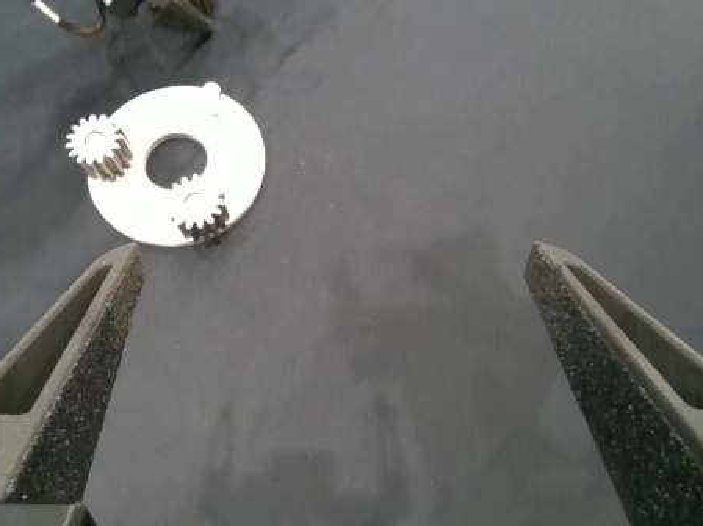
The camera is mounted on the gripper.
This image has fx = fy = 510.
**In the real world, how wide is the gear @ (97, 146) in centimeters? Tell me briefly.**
Side to side, the width of the gear @ (97, 146) is about 4.7 centimeters.

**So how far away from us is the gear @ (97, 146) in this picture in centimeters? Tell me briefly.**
The z-distance from the camera to the gear @ (97, 146) is 37.6 centimeters.

